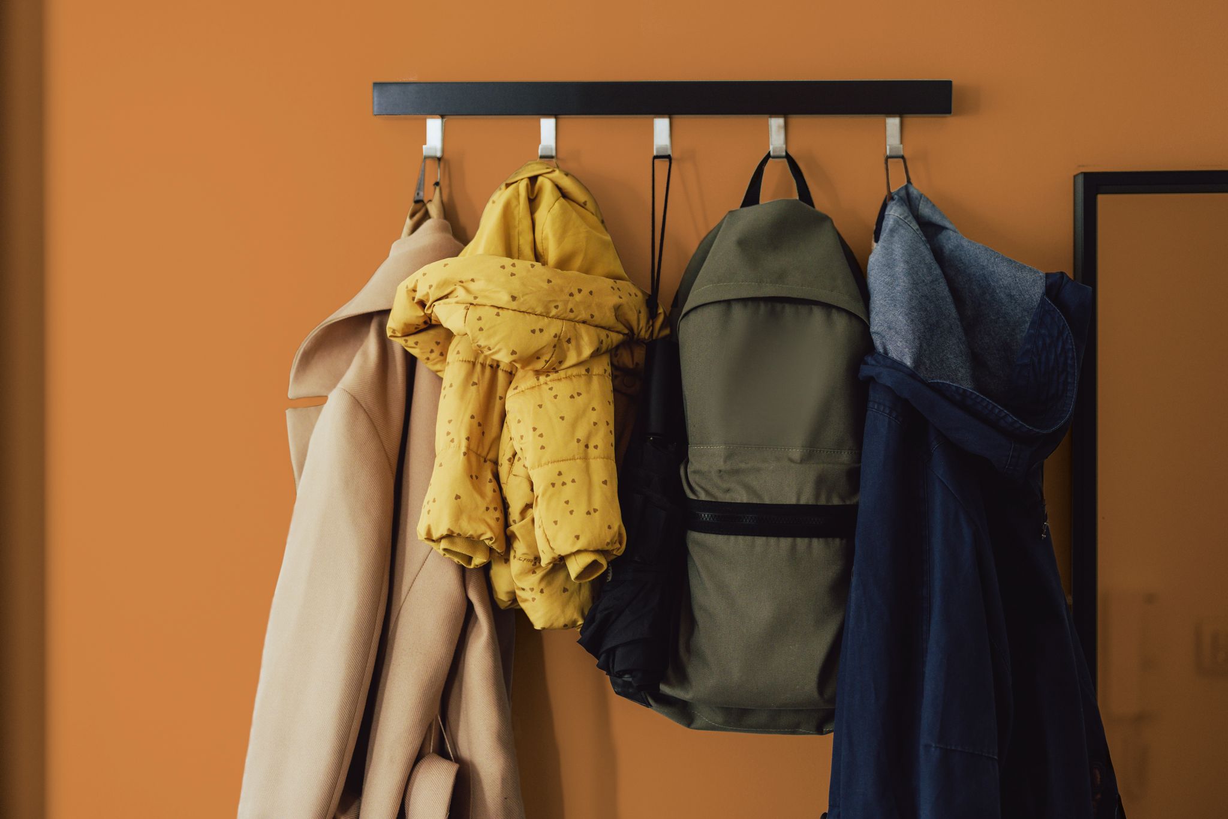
The yellow puffer jacket at (528,393), length end to end in cm? No need to be exact. Roughly 36 cm.
Please estimate how far the wall-mounted coat rack bar at (673,99) lies from the olive green backpack at (768,465). (in cm) No need to be exact. Roughly 35 cm.
Give me the depth of the wall-mounted coat rack bar. (in cm) No need to be exact. Roughly 81 cm.
Estimate the physical length of the wall-mounted coat rack bar from the picture. (in cm) No need to be exact. Roughly 51 cm.
